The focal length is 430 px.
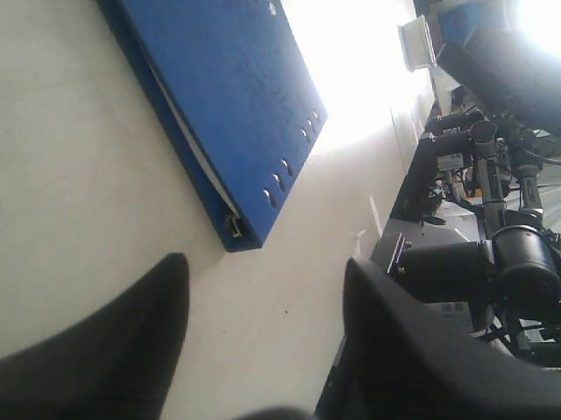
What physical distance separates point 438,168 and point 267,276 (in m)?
1.01

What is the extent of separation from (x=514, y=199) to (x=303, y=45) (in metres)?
0.83

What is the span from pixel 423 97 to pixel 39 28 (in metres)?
1.49

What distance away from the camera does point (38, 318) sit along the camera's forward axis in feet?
0.46

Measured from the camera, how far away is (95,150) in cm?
17.3

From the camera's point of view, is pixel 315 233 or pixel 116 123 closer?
pixel 116 123

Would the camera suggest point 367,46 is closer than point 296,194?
No

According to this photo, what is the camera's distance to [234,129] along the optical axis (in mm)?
242

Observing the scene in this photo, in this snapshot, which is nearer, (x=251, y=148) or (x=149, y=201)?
(x=149, y=201)

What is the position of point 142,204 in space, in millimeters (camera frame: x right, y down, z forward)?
(-60, 6, 190)

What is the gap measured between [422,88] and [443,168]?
511 mm

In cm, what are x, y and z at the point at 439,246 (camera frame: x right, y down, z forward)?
(18.6, 6.5, 50.2)

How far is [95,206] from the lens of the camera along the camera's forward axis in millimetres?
168

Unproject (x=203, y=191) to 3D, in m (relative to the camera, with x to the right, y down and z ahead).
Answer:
(-0.039, 0.001, 0.226)

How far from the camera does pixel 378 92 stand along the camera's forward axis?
0.76m

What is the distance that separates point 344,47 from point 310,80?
0.26 m

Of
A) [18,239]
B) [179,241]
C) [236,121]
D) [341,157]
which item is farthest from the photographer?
[341,157]

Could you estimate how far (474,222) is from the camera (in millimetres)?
1497

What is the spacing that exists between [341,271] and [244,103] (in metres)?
0.21

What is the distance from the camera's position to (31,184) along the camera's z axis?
14.7 cm

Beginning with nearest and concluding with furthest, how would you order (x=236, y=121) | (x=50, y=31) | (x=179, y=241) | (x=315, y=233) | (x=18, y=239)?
(x=18, y=239) → (x=50, y=31) → (x=179, y=241) → (x=236, y=121) → (x=315, y=233)

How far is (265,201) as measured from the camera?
25.0cm

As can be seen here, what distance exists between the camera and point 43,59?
0.526 ft
